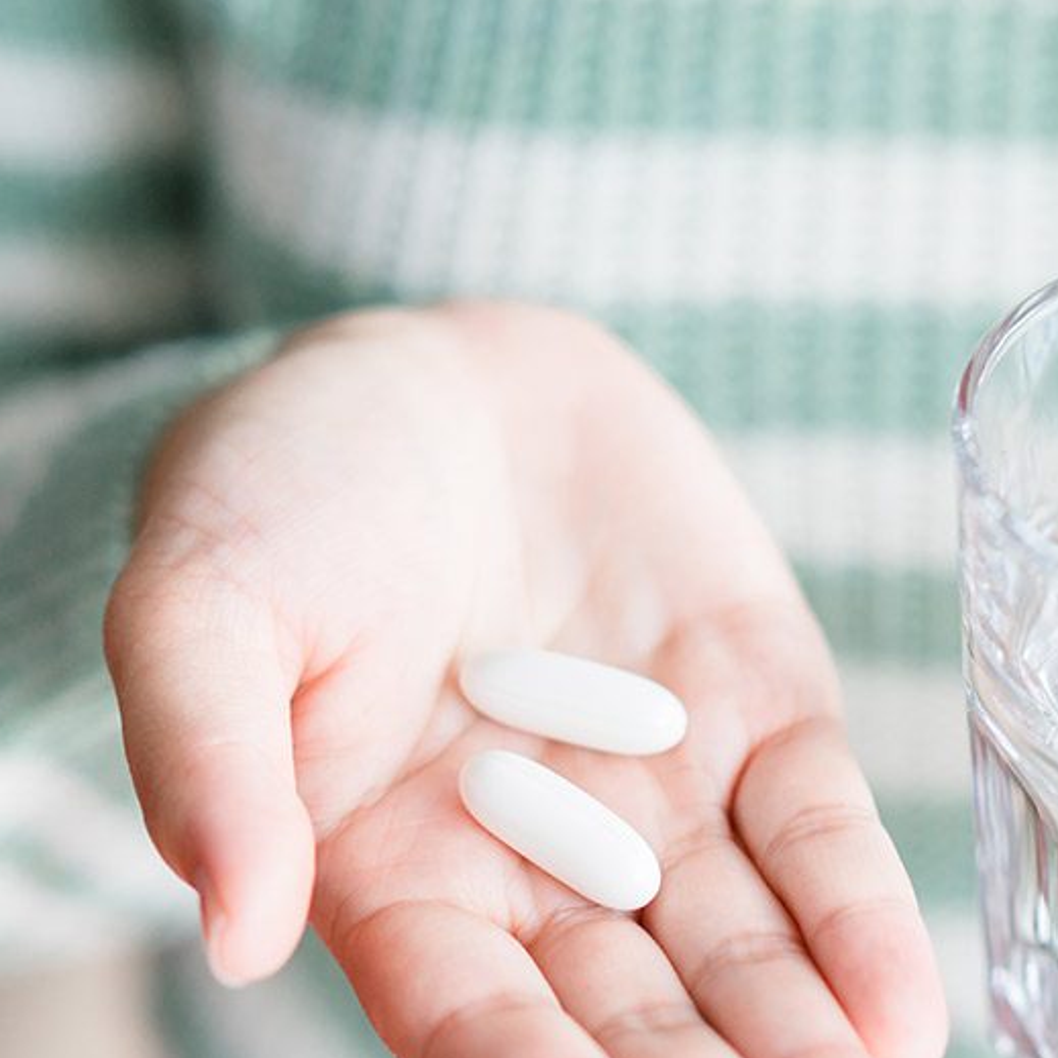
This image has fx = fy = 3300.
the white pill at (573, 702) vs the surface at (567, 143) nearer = the white pill at (573, 702)
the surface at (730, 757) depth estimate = 14 inches
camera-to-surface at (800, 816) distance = 13 inches
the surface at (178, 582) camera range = 13 inches
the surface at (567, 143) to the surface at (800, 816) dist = 5 inches
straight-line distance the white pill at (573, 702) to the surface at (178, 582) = 2 inches
